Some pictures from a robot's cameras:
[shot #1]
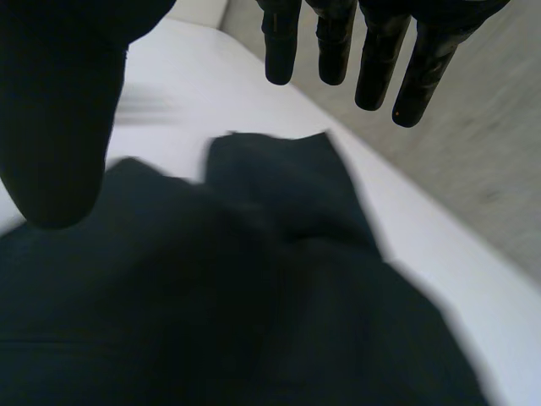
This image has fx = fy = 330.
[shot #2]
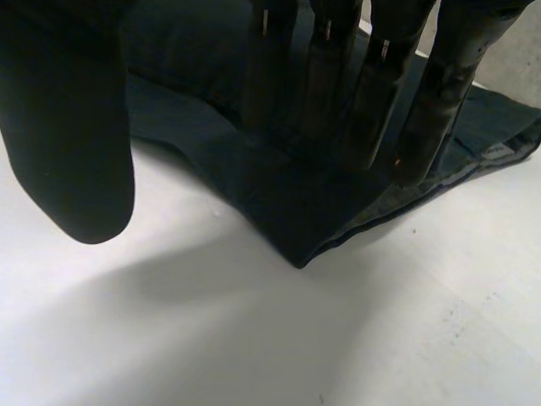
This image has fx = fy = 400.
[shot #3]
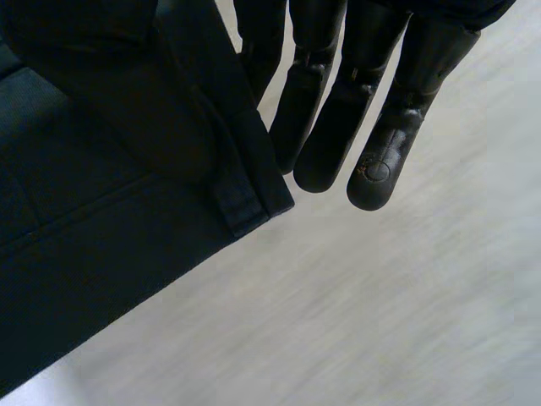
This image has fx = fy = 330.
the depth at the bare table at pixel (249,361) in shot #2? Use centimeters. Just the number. 13.2
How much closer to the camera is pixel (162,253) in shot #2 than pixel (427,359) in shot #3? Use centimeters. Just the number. 32.1
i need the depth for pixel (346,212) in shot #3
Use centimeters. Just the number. 52.3
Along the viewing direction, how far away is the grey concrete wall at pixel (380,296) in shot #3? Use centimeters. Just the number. 49.7
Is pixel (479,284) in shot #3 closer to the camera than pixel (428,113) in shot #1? yep
